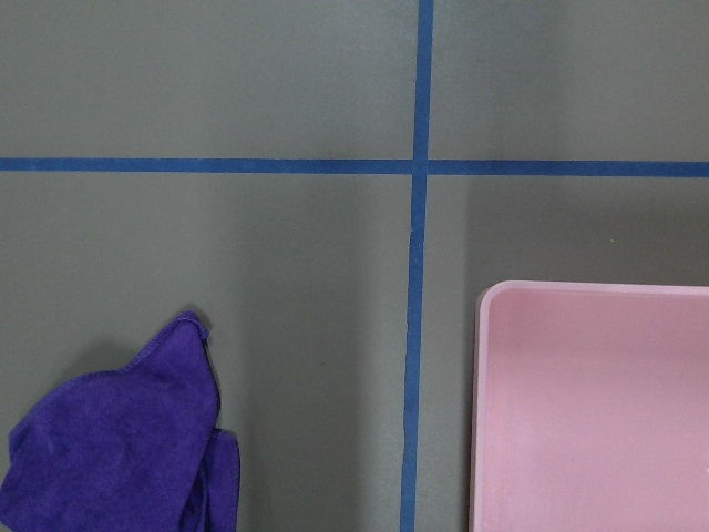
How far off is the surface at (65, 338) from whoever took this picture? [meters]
The surface at (65, 338) sits 0.388 meters from the camera.
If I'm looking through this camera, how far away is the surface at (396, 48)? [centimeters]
The surface at (396, 48) is at a depth of 35.0 centimeters.
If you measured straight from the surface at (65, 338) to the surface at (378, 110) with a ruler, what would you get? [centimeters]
Taking depth into account, the surface at (65, 338) and the surface at (378, 110) are 28.8 centimeters apart.
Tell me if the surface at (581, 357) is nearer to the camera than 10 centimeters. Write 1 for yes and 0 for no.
0
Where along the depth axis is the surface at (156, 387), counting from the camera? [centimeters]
The depth of the surface at (156, 387) is 35.5 centimeters.
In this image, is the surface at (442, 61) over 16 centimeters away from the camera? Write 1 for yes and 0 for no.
1
